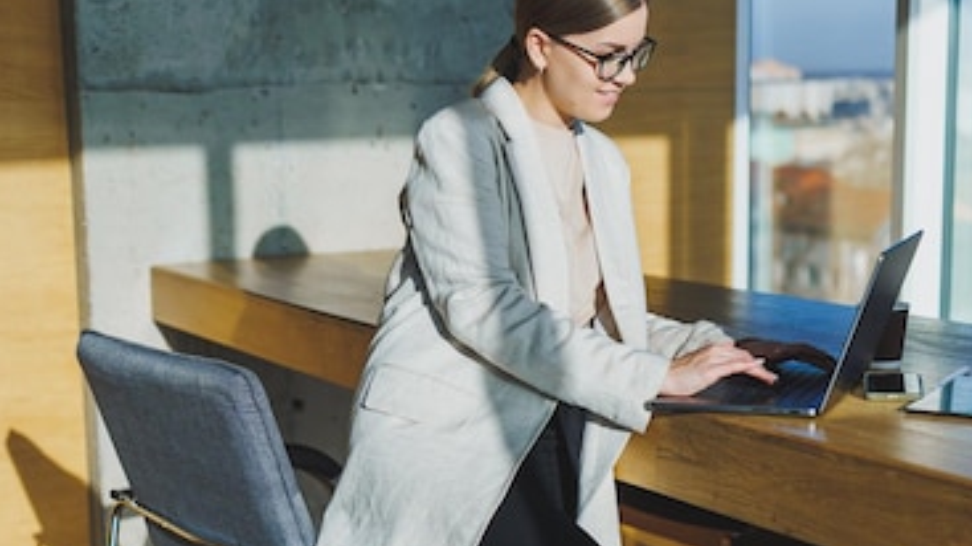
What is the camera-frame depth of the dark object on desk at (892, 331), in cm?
284.8
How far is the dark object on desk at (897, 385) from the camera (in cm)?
273.0
